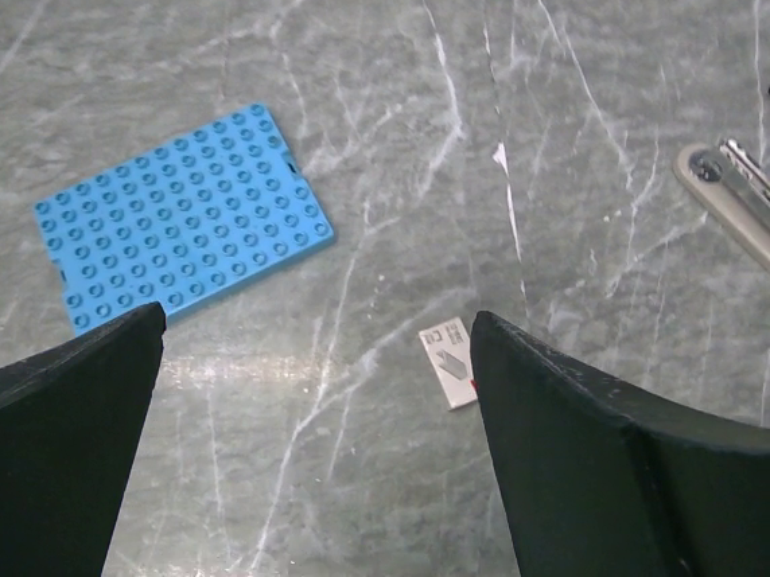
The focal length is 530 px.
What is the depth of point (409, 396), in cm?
35.6
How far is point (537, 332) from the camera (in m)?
0.365
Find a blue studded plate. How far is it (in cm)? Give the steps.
Location: (179, 226)
Opposite edges: (63, 279), (298, 171)
Size in the image = √((298 - 63)² + (279 - 171)²) = 259 px
True size ≈ 18.5 cm
Distance = focal length · true size / size in the image = 530 · 18.5 / 259 = 37.9 cm
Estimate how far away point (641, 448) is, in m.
0.065
